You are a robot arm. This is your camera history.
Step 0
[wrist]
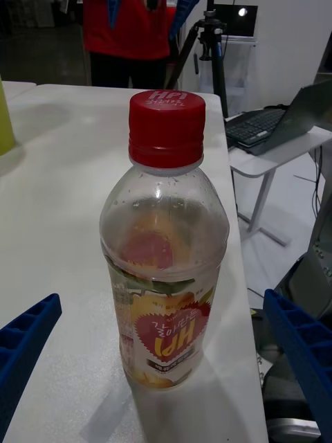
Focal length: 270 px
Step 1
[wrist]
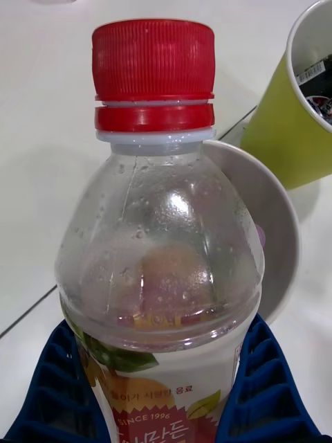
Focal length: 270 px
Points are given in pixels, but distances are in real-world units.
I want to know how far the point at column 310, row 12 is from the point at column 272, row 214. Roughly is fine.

0.23 meters

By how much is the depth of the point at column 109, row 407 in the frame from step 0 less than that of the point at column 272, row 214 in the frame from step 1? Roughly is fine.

0.09 meters

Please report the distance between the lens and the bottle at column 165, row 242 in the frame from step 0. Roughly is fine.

0.12 meters

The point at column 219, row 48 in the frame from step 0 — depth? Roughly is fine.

1.28 meters

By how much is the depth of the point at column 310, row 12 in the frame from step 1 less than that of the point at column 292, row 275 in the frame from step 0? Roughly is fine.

0.21 meters

